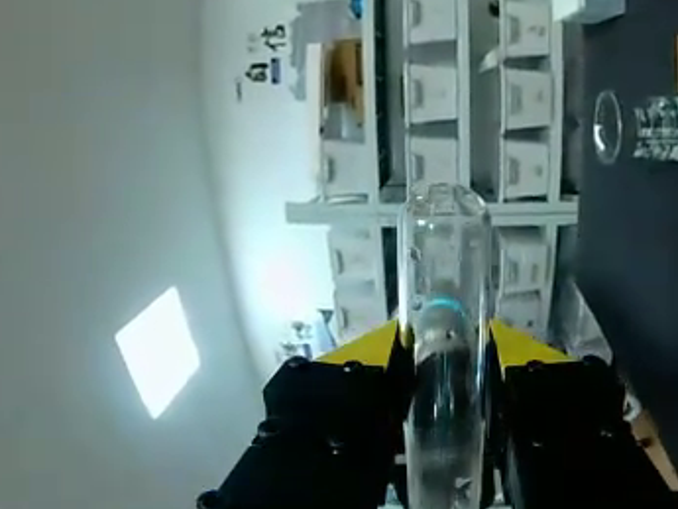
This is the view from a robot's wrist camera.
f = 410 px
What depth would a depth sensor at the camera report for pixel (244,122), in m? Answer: 2.51 m
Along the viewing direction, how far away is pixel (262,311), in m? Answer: 3.06 m
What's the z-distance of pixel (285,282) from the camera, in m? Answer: 2.88 m
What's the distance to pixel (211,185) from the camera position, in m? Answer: 2.76 m
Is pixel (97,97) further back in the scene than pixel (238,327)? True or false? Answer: false
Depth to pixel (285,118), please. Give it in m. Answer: 2.41 m
